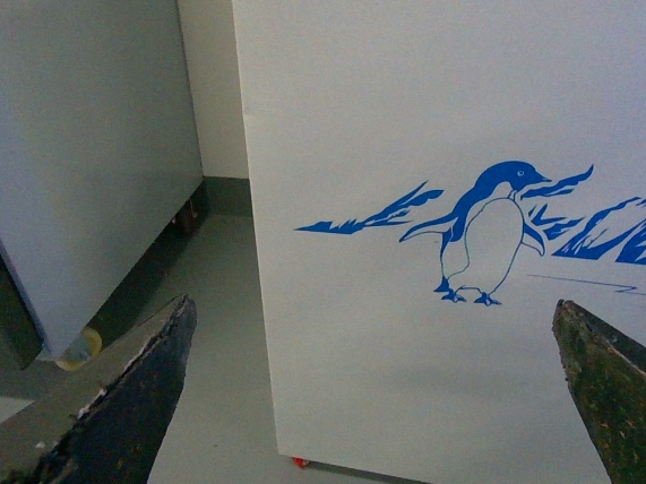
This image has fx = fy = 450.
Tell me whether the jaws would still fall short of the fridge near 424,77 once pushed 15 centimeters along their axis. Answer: Yes.
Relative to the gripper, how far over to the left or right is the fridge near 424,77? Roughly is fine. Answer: Right: 5 centimeters.
